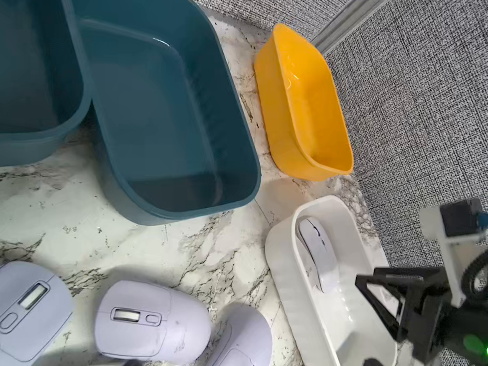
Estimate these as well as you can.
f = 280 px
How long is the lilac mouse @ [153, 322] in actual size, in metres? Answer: 0.095 metres
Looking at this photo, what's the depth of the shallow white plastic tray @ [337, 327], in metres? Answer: 0.429 metres
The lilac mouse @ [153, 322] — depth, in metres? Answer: 0.225 metres
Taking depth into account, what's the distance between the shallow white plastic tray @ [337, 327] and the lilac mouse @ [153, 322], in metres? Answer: 0.306 metres
